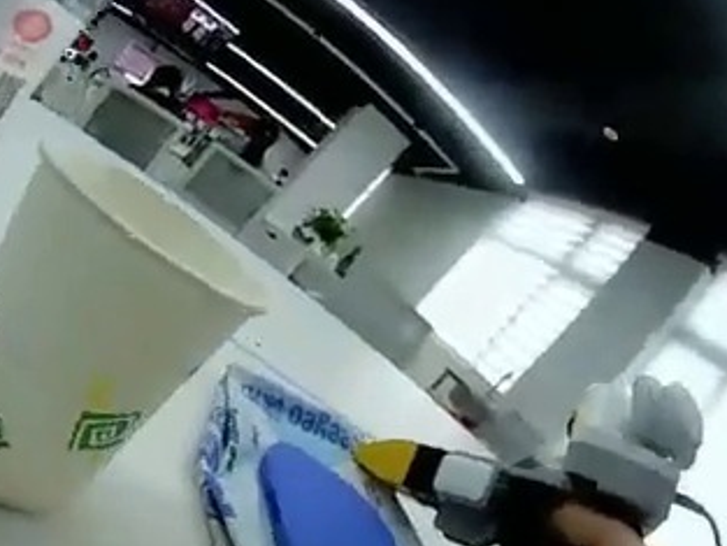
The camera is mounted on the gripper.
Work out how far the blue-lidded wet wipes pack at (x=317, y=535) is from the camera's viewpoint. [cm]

16.1 cm

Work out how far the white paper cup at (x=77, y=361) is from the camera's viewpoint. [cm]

8.5 cm

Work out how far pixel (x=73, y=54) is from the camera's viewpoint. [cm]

288.7 cm

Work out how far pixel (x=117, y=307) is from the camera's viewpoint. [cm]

8.4 cm

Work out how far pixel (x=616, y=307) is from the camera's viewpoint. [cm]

314.4 cm

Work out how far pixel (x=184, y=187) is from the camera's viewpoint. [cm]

236.9 cm

